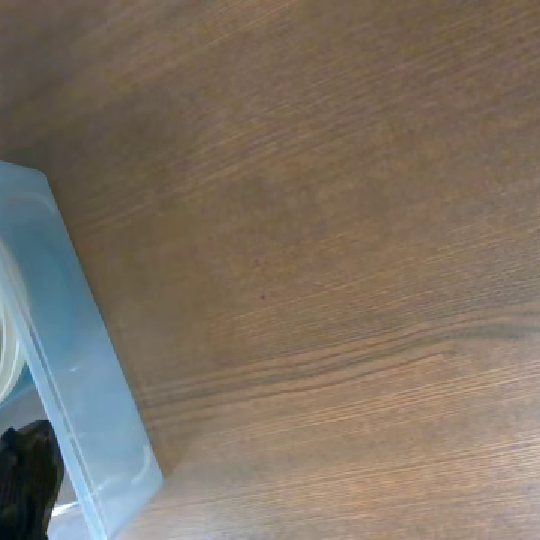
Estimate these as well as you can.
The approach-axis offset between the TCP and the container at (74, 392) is 20.6 centimeters.
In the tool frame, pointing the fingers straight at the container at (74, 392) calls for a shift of 15.9 centimeters to the left and 15.4 centimeters down.
